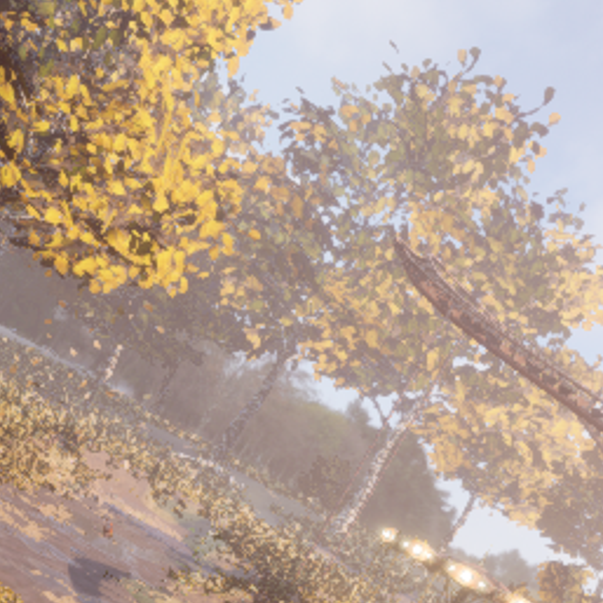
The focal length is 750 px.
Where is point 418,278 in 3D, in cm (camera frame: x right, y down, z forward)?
(586, -79, 4262)

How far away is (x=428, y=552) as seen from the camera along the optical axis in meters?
27.5

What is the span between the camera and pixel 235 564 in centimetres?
3422

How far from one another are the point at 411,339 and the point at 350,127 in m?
18.9

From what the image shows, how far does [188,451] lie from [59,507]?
48.5 m

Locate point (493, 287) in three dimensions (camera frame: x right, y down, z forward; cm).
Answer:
(1505, -35, 6623)

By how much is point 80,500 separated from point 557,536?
153ft

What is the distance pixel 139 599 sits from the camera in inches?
747

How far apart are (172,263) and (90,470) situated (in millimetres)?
16463

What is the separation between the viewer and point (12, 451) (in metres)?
30.5

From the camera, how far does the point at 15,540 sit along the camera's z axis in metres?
17.6

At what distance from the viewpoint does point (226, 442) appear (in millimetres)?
69936

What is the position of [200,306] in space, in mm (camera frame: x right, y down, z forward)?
(-9701, 811, 70577)

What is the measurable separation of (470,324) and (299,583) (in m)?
15.7

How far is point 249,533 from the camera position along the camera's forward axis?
38.1 meters

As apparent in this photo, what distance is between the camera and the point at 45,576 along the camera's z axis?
1600 centimetres

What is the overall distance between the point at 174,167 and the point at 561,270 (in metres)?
52.0

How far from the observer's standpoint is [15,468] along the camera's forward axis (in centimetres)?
2661
